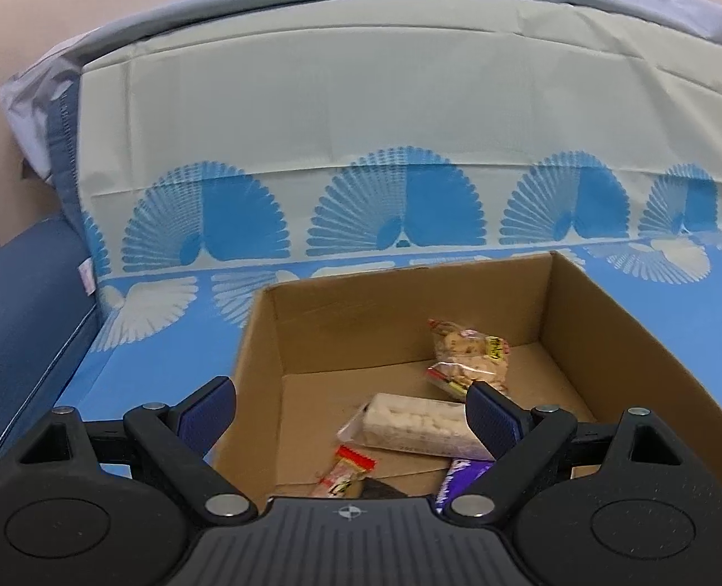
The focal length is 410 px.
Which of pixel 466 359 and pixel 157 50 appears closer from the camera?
pixel 466 359

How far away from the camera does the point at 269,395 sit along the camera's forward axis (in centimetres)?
32.7

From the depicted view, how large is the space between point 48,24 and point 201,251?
665 mm

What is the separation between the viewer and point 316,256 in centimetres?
62.1

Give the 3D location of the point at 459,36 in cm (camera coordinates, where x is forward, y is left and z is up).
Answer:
(54.5, -15.6, 39.8)

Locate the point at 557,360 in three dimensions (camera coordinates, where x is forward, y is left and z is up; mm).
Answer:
(374, -194, -67)

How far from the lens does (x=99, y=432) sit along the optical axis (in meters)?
0.079

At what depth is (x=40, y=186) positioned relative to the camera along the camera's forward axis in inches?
28.01

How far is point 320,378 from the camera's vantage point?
1.306 ft

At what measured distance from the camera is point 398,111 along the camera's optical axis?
0.574 m

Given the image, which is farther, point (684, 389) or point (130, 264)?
point (130, 264)

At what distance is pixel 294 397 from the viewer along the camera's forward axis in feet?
1.234

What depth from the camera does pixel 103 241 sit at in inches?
22.48

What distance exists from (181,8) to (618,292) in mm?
793

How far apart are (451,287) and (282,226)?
32.2cm

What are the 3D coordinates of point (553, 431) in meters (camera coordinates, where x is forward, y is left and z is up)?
(0.080, -0.042, -0.030)

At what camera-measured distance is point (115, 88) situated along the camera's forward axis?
518mm

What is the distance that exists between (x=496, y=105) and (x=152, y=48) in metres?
0.554

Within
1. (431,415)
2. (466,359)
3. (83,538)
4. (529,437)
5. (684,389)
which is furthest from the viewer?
(466,359)

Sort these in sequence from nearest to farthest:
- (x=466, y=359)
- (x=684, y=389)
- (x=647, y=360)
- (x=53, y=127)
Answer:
(x=684, y=389)
(x=647, y=360)
(x=466, y=359)
(x=53, y=127)

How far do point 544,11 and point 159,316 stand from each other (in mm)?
805

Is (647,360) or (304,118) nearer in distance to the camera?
(647,360)

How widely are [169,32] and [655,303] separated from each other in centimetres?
84.2
